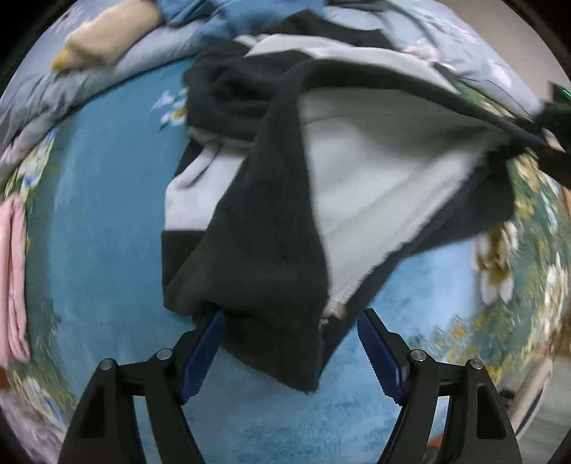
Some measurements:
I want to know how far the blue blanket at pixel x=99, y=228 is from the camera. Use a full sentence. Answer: The blue blanket at pixel x=99, y=228 appears at a camera distance of 17 cm.
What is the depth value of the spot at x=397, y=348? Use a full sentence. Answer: The image puts the spot at x=397, y=348 at a depth of 7 cm.
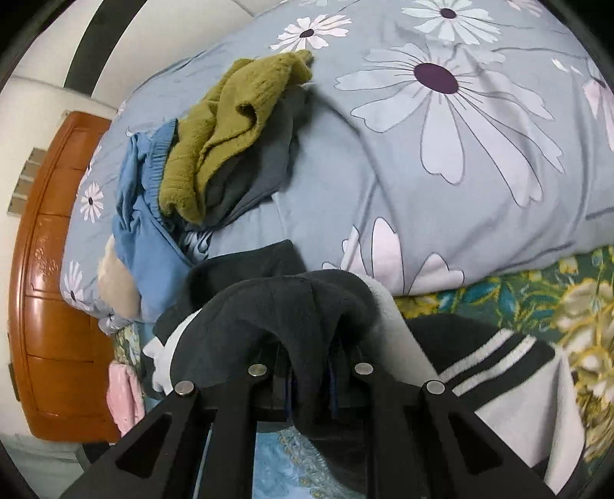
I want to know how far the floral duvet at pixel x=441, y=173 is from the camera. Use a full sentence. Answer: The floral duvet at pixel x=441, y=173 appears at a camera distance of 13 cm.
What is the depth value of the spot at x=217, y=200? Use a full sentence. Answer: The image puts the spot at x=217, y=200 at a depth of 24 cm.
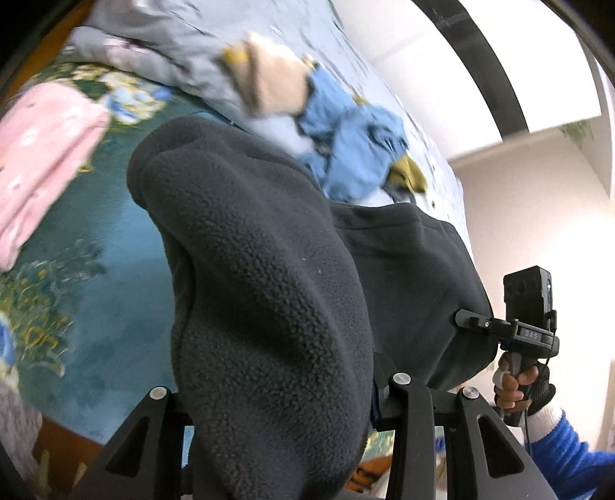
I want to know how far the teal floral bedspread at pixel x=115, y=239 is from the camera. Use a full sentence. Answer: The teal floral bedspread at pixel x=115, y=239 appears at a camera distance of 27 cm.
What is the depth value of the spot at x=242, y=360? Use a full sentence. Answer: The image puts the spot at x=242, y=360 at a depth of 6 cm.
